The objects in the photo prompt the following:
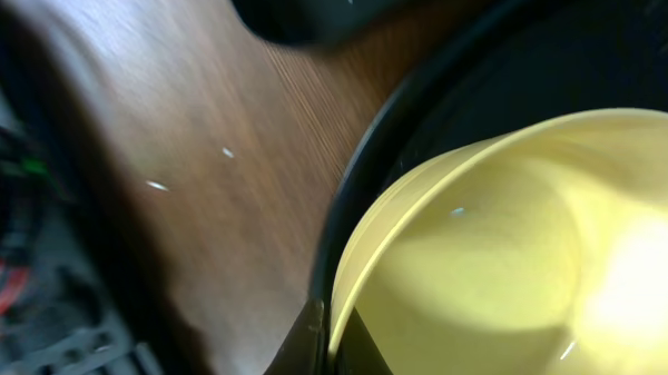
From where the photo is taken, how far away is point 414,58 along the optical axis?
163 mm

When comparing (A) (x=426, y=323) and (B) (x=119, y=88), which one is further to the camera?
(B) (x=119, y=88)

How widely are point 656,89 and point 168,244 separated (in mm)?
237

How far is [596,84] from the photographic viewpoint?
15.4 cm

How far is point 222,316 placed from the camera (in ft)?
0.627

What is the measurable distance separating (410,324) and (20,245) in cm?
18.7

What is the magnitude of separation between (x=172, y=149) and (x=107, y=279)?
2.80 inches

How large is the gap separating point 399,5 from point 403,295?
128mm

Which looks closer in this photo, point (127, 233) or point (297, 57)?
point (297, 57)

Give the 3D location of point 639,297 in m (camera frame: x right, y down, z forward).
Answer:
(0.123, 0.044, 0.146)

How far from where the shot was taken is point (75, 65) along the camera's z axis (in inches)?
7.46

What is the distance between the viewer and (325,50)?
16.9cm

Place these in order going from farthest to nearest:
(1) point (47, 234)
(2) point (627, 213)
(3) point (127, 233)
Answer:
(3) point (127, 233) > (1) point (47, 234) > (2) point (627, 213)

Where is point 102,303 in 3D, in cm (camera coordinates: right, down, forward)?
(-11.2, 5.6, 17.1)

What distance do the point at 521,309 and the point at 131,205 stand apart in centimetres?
19.9

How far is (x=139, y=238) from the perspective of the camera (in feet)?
0.635

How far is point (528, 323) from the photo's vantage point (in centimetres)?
15.9

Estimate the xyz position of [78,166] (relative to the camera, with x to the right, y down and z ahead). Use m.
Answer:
(-0.138, -0.011, 0.192)

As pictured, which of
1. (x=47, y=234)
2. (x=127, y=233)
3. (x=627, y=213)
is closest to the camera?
(x=627, y=213)

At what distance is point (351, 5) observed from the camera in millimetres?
163

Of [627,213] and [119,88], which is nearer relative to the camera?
[627,213]

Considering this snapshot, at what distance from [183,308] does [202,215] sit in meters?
0.053

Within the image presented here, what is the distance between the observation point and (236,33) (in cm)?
17.5
